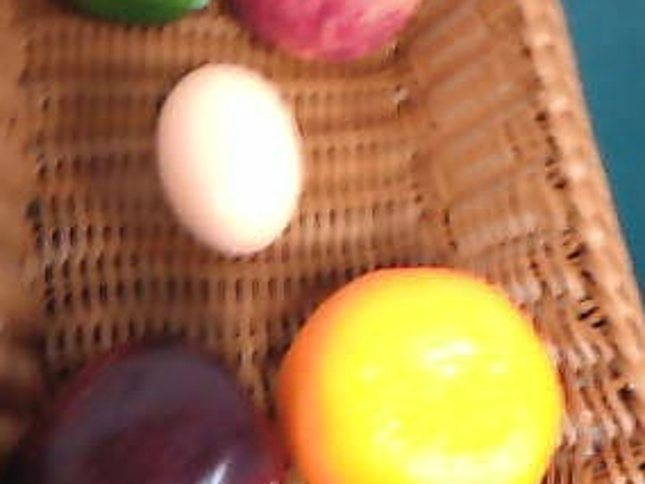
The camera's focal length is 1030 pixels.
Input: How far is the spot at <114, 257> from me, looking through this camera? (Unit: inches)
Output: Its depth is about 12.6 in.
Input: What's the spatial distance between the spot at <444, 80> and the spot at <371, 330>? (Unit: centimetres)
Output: Around 11.7 cm.
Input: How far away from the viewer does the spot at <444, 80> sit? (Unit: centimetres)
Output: I'd say 35.3 cm.
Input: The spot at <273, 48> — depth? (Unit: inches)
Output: I'd estimate 14.2 in.
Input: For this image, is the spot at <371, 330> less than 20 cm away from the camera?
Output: No.
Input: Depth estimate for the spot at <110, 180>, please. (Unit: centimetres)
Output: Looks like 32.8 cm.
